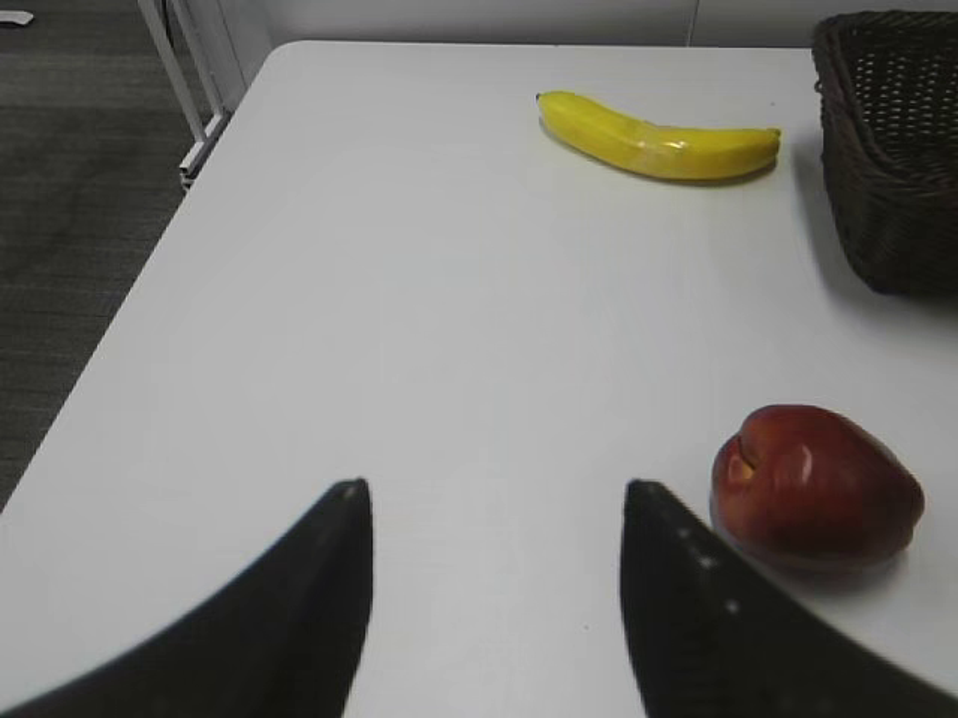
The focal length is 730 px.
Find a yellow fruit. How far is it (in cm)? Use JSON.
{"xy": [630, 142], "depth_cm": 49.3}
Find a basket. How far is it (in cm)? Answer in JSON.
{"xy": [886, 66], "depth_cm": 48.0}
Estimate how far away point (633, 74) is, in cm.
59.2
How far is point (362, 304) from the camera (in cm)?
44.7
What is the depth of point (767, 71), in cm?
58.3
